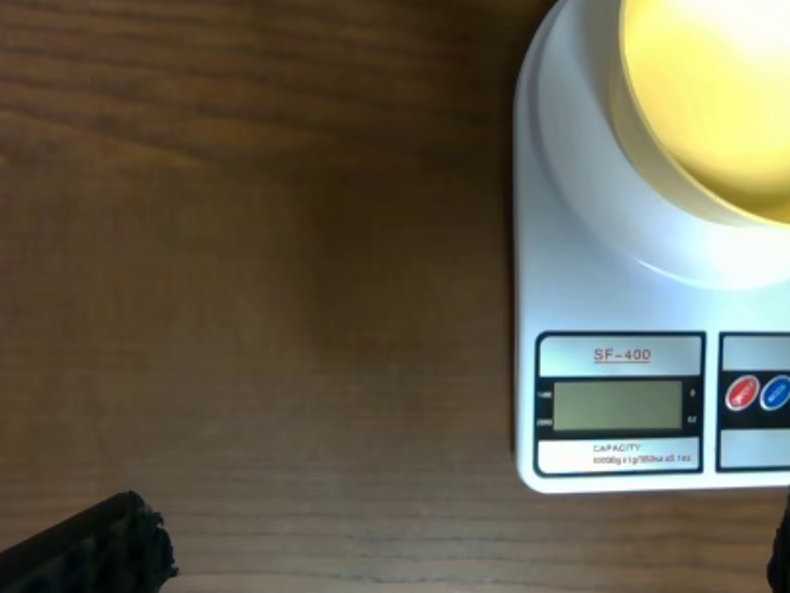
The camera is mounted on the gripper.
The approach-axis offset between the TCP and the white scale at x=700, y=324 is 15 centimeters.
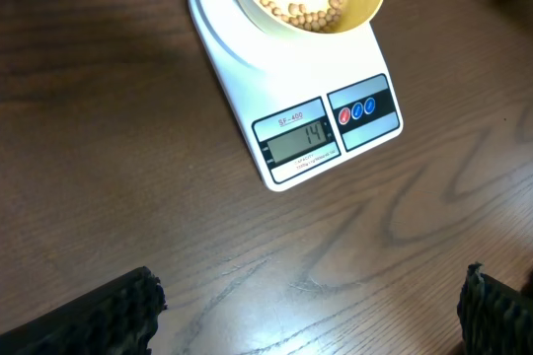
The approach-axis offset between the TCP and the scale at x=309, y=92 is 21 centimeters.
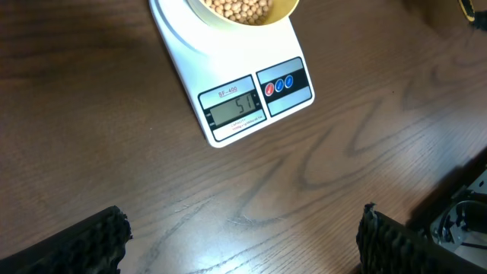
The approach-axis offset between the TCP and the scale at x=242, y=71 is 21 centimeters.
